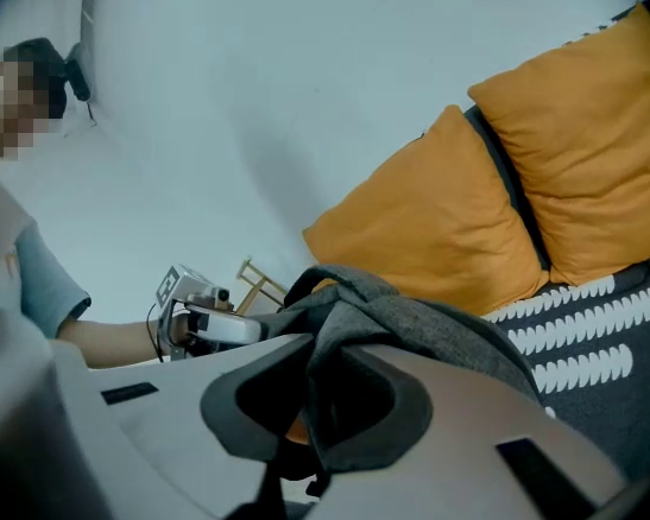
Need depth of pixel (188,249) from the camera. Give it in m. 0.972 meters.
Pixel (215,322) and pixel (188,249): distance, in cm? I'd say 109.9 centimeters.
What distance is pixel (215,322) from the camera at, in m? Its depth is about 0.175 meters.
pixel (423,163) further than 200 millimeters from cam yes
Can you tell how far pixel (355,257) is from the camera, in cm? That's 44.5 centimeters.
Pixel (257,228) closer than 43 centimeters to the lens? no
